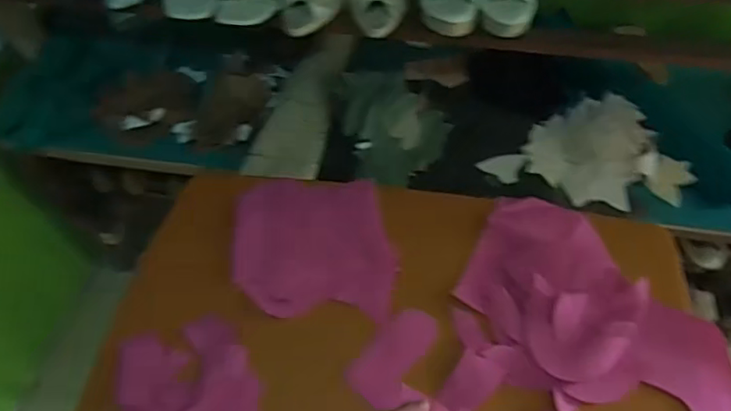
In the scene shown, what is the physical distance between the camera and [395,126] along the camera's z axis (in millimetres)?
1036

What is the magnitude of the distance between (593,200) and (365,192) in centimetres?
40.0

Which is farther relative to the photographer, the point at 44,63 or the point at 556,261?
the point at 44,63

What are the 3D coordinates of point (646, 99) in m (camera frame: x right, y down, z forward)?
(0.484, -0.183, 0.998)

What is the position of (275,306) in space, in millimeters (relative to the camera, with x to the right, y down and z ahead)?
(-117, 132, 814)

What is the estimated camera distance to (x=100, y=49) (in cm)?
120.5

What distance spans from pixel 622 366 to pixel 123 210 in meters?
1.245

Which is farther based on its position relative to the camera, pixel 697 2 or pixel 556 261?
pixel 697 2

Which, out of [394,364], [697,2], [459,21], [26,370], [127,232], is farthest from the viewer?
[127,232]

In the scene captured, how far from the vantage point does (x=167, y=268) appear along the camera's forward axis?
0.873 m

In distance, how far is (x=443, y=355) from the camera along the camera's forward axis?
754 mm

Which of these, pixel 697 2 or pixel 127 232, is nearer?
pixel 697 2

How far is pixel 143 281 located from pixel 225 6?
16.78 inches

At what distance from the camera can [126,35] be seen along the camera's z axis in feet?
3.946

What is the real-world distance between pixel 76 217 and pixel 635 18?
1349 millimetres

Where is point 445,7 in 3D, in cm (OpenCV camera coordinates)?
(11.6, -28.5, 84.0)

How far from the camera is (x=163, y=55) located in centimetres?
121.7

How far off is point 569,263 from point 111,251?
3.917 ft

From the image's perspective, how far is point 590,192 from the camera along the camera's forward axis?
40.30 inches

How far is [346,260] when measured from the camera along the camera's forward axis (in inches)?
32.93

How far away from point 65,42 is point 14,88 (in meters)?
0.132

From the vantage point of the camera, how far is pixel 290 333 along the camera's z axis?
0.911m

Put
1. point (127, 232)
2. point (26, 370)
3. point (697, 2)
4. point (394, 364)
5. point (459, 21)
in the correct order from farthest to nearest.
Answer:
point (127, 232) → point (26, 370) → point (697, 2) → point (459, 21) → point (394, 364)
